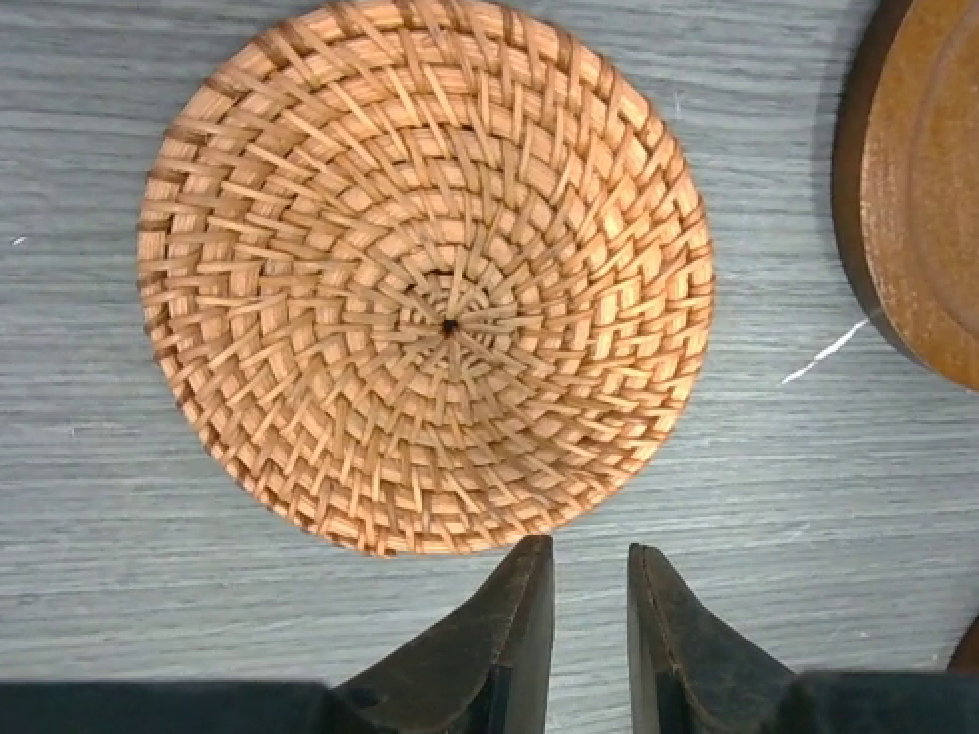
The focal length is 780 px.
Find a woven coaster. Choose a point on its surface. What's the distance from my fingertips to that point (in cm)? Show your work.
Where the fingertips would meet: at (586, 555), depth ~ 14.9 cm
Woven coaster: at (426, 245), depth ~ 14.0 cm
Forward = object depth - fingertip depth = 14.0 - 14.9 = -0.9 cm
Right of the fingertips ~ -2.9 cm
Down from the fingertips ~ -5.7 cm
Distance = sqrt(forward**2 + right**2 + down**2) = sqrt((-0.9)**2 + (-2.9)**2 + (-5.7)**2) = 6.5 cm
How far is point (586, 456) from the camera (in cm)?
16.8
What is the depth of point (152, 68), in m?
0.124
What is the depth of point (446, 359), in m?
0.152
